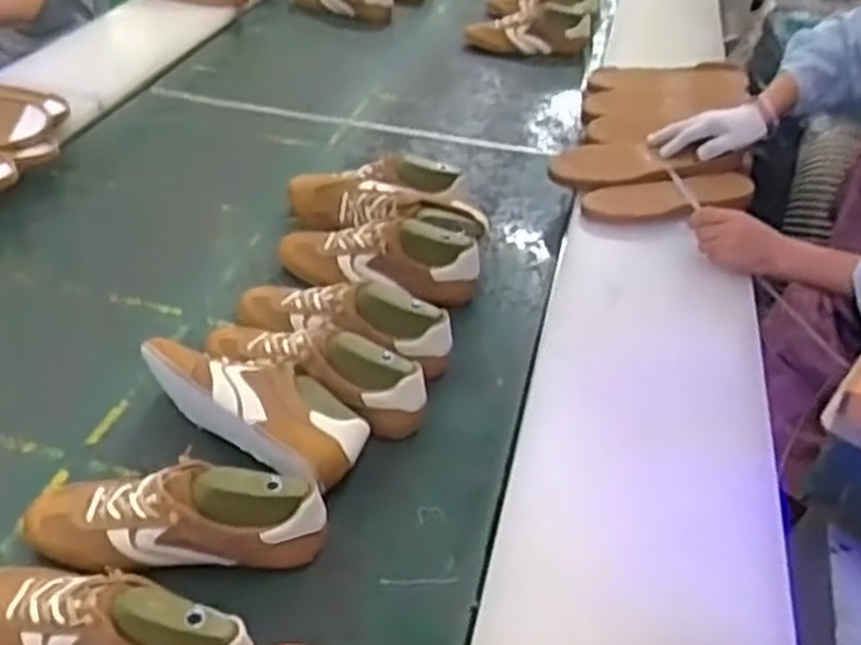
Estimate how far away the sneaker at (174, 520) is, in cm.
75.6
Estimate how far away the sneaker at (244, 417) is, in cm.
88.9
